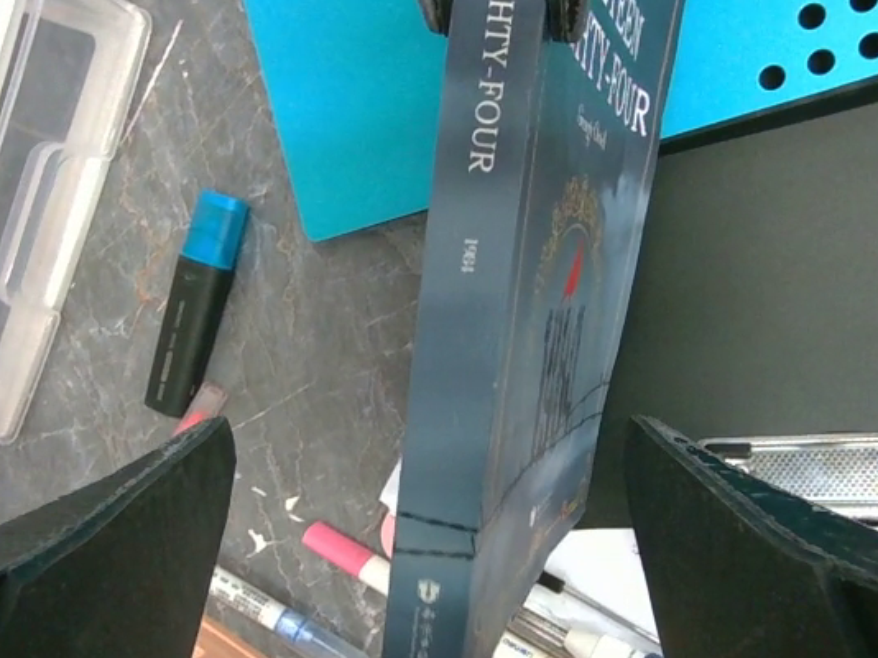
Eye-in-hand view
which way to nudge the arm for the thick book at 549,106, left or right Right
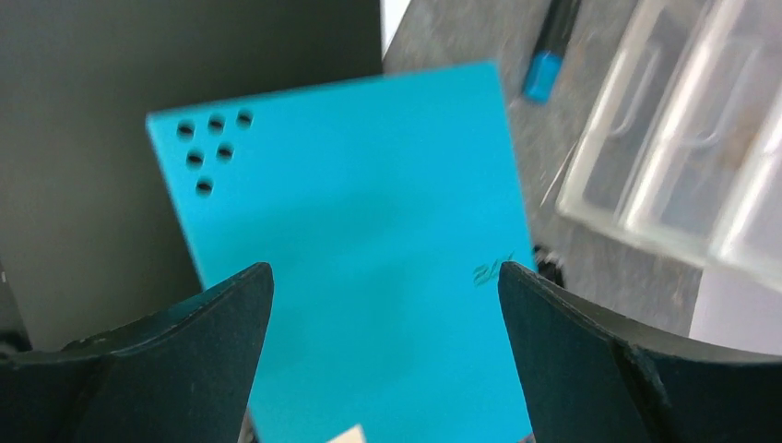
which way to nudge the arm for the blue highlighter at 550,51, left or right Right
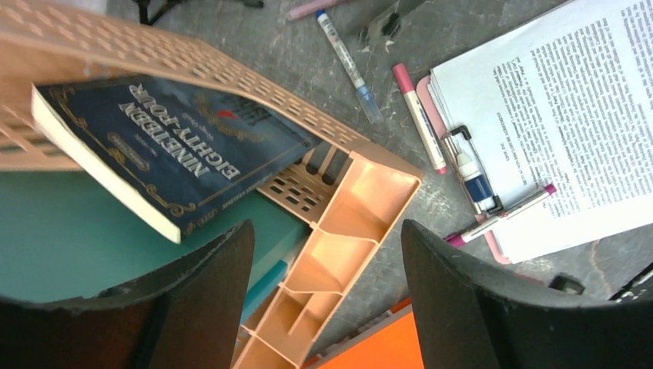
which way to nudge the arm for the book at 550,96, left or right Right
